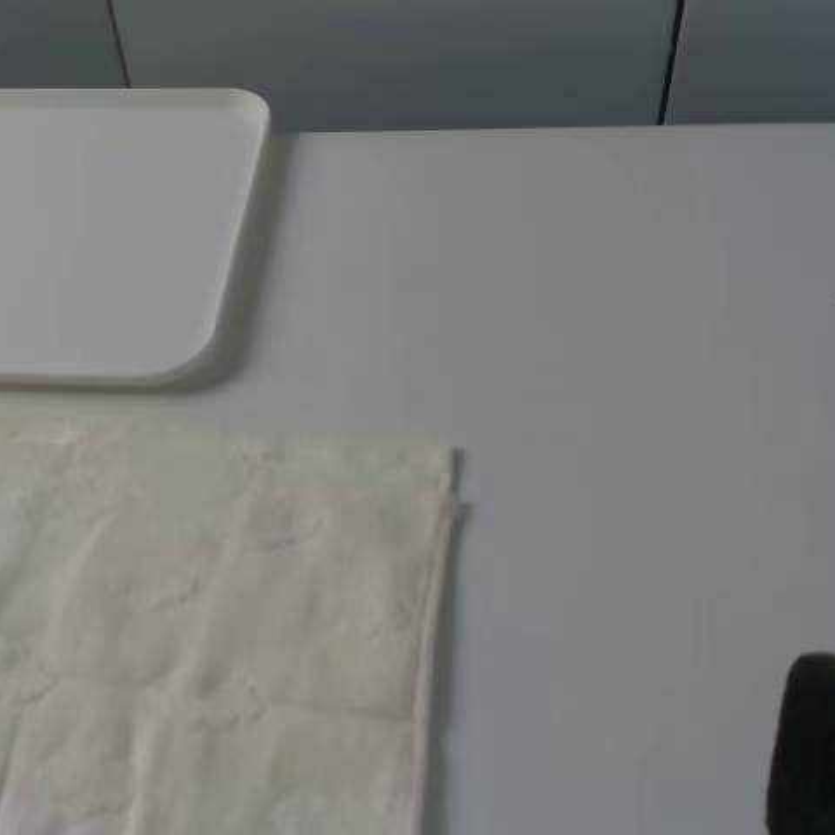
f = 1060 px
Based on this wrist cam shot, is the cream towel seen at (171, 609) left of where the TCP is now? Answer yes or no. Yes.
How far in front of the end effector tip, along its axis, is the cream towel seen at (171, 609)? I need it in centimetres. 26.3 centimetres more.
